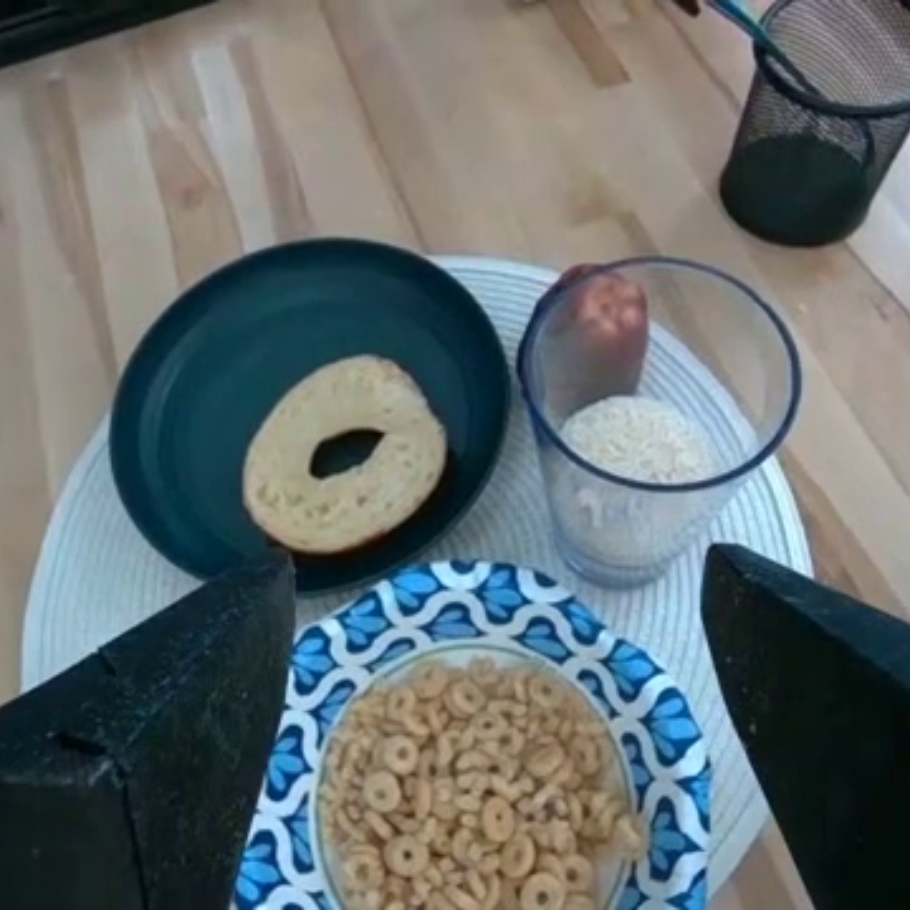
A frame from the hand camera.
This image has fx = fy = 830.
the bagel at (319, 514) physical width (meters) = 0.100
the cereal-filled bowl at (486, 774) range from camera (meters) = 0.332
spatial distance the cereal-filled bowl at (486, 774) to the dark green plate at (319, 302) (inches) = 10.0
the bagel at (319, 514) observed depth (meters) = 0.379
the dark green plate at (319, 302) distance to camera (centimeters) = 44.4
